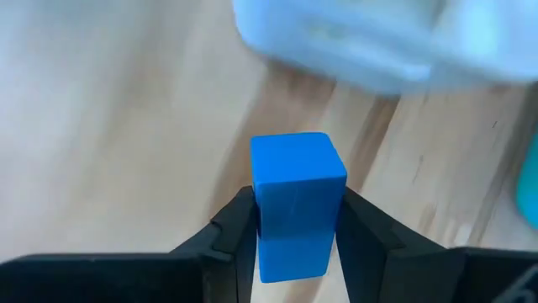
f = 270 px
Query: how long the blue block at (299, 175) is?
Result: About 6.0 cm
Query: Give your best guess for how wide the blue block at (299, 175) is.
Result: About 2.7 cm
